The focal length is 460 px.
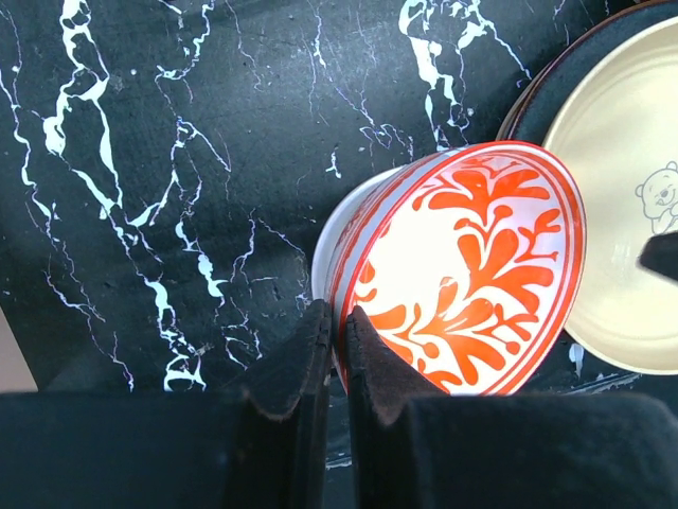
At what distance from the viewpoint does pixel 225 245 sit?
0.937ft

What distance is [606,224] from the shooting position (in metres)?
0.267

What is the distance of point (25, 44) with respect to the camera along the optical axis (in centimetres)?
24.8

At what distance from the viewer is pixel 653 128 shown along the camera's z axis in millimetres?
257

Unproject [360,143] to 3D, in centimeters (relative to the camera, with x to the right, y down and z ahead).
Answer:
(1.4, -6.8, 28.1)

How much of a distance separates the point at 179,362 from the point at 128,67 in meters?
0.181

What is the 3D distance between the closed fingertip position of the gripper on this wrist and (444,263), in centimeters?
7.3

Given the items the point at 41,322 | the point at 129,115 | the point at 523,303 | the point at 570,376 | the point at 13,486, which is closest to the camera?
the point at 13,486

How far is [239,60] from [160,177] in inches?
3.23

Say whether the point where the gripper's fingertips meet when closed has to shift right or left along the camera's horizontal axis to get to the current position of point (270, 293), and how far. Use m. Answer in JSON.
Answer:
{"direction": "left", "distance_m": 0.044}

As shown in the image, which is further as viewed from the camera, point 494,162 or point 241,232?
point 241,232

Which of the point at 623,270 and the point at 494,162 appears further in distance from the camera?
the point at 623,270

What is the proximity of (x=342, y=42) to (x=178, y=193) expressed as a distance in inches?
5.17

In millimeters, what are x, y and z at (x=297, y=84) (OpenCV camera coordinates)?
(-24, -100, 269)

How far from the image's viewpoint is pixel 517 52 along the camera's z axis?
280 mm

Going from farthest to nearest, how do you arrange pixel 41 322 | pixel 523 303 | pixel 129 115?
pixel 41 322 > pixel 129 115 > pixel 523 303

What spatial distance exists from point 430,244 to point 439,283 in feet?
0.065

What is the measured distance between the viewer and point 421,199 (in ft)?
0.601

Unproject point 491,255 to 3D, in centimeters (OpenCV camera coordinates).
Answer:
(6.8, 0.0, 20.2)

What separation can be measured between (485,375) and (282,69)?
0.654ft

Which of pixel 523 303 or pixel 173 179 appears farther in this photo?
pixel 173 179

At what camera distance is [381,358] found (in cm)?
9.5

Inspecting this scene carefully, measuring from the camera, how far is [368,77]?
273mm

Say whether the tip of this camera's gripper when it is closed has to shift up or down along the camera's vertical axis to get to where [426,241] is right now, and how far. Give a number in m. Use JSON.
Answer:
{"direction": "up", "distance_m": 0.025}

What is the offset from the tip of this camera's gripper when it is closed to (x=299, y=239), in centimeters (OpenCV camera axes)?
(-2.5, -2.9, 14.1)

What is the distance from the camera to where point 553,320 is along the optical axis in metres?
0.193

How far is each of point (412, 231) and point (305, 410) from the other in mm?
134
